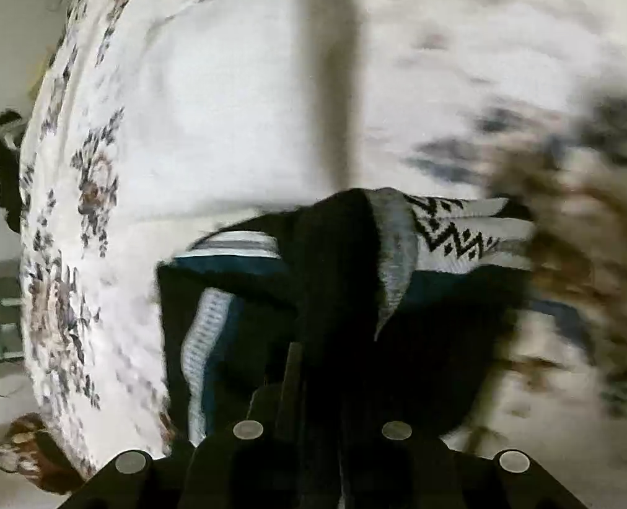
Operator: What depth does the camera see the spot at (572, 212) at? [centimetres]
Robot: 12.5 centimetres
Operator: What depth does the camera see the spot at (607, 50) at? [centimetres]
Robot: 10.9 centimetres
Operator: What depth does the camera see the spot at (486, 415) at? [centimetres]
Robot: 13.9 centimetres
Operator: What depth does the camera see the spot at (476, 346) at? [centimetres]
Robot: 12.4 centimetres
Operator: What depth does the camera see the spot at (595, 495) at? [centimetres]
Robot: 10.5 centimetres
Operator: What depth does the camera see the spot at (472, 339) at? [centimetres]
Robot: 12.4 centimetres
